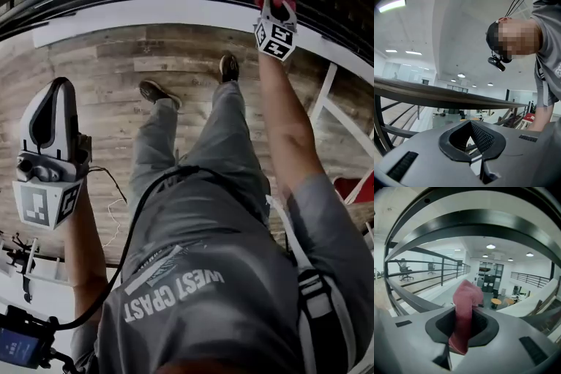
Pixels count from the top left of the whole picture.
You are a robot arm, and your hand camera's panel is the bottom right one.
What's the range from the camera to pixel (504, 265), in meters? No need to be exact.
Roughly 7.24 m.
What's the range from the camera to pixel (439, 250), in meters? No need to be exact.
Roughly 5.02 m.
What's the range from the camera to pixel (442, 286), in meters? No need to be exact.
Roughly 1.56 m.
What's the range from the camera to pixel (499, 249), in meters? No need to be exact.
Roughly 5.38 m.
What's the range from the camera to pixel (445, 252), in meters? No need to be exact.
Roughly 4.93 m.
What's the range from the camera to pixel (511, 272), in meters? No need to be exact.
Roughly 7.20 m.
